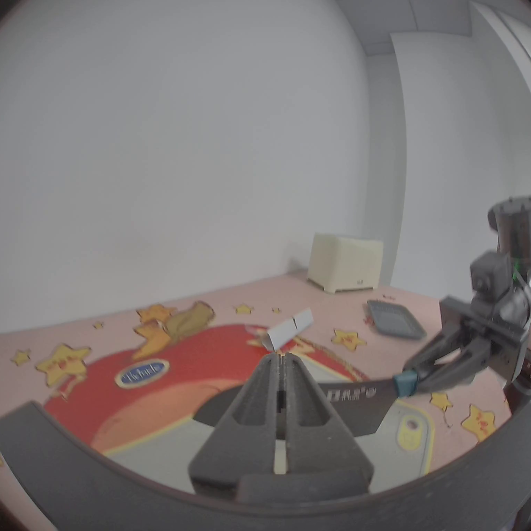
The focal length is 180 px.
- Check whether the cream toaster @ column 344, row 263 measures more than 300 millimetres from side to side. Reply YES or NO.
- NO
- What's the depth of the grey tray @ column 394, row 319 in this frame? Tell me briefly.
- Somewhere near 365 millimetres.
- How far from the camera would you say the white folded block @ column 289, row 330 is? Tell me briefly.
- Around 270 millimetres.
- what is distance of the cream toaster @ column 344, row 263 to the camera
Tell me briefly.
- Around 491 millimetres.
